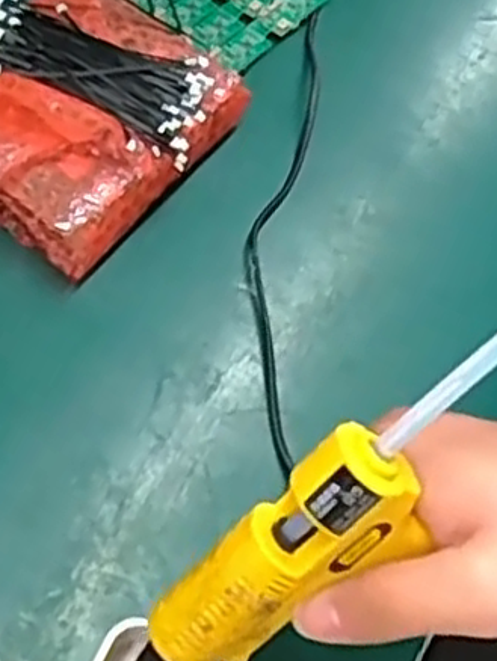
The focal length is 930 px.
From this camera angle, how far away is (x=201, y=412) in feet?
1.600

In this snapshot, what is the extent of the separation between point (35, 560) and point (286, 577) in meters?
0.147

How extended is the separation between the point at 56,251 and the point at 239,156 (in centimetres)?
14.0

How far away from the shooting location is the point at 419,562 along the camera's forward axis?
0.347 metres

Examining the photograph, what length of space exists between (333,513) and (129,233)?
240 mm

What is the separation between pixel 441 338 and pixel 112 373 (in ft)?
0.612

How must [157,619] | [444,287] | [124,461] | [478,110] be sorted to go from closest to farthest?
1. [157,619]
2. [124,461]
3. [444,287]
4. [478,110]

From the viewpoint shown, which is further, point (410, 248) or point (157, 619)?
point (410, 248)

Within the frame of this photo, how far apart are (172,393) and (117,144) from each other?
13.7 centimetres

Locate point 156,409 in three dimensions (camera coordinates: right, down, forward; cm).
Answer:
(-4.7, 3.9, 48.1)

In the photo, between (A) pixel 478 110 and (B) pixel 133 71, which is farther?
(A) pixel 478 110

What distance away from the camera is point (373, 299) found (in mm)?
541

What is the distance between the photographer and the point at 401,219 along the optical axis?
0.578 metres

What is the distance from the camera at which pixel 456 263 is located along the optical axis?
0.583 meters

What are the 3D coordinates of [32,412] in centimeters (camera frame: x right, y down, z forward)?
(-10.9, 4.1, 47.2)

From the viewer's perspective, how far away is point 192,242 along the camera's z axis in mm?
535

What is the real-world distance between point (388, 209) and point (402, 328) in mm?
84

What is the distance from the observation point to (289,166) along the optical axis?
573 millimetres

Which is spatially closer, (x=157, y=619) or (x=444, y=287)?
(x=157, y=619)

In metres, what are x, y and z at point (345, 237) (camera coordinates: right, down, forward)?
(0.057, -0.056, 0.556)

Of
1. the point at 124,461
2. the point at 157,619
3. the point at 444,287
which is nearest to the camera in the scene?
the point at 157,619

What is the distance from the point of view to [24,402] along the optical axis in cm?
47.4

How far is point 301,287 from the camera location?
534 mm
